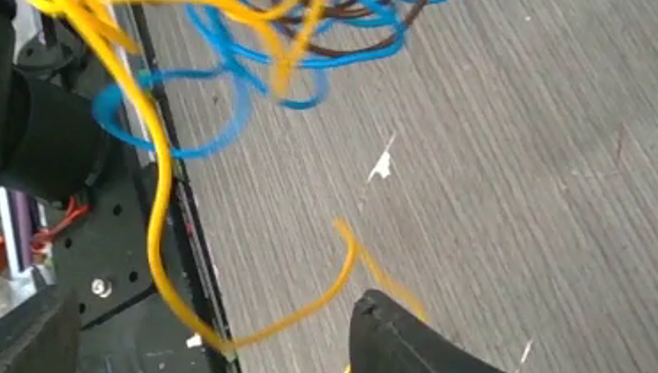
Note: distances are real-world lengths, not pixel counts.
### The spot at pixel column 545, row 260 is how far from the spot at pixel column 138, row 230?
Roughly 20.4 cm in a straight line.

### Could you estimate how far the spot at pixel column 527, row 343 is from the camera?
Looks like 29.3 cm.

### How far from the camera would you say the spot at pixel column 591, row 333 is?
Depth: 28.3 cm.

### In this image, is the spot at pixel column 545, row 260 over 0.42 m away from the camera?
no

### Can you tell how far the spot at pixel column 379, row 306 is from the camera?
About 13.3 cm.

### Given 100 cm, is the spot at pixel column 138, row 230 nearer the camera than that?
yes

